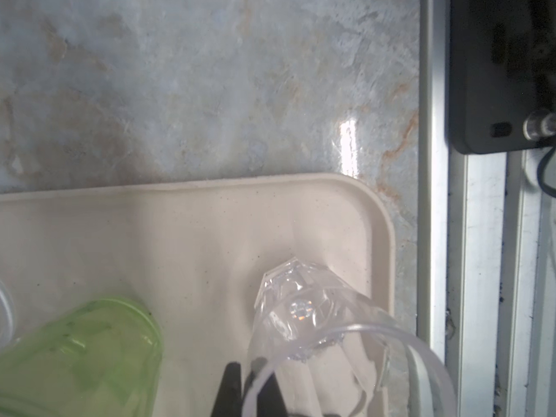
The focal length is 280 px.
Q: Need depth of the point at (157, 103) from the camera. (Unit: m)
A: About 0.135 m from the camera.
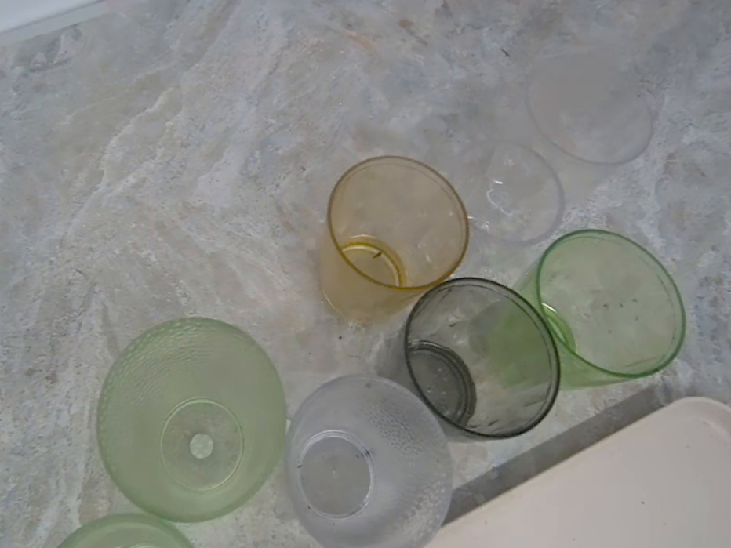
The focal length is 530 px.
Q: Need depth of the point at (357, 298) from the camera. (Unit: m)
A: About 0.296 m from the camera.
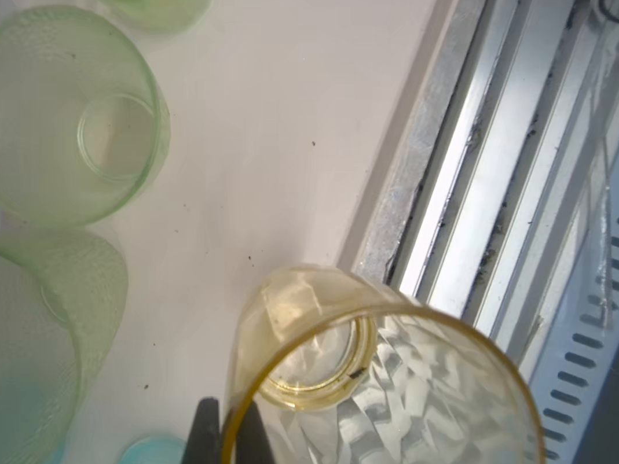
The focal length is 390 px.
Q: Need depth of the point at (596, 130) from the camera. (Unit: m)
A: About 0.247 m from the camera.
